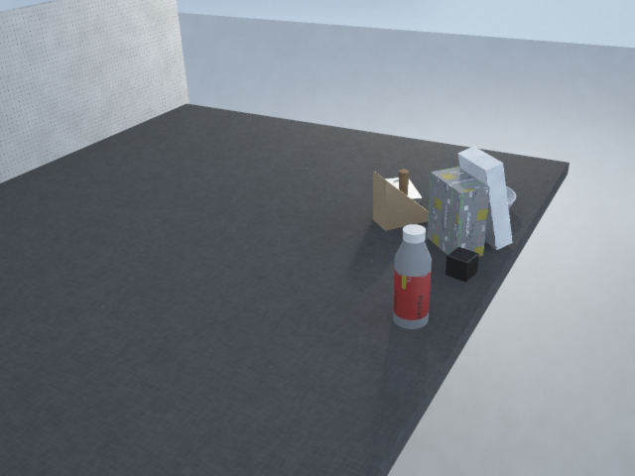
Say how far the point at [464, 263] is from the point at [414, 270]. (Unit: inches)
6.5 inches.
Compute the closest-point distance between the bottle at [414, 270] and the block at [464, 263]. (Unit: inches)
4.3 inches.
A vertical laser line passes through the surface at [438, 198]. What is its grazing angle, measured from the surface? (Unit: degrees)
0 degrees.
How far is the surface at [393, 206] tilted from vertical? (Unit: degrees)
0 degrees.
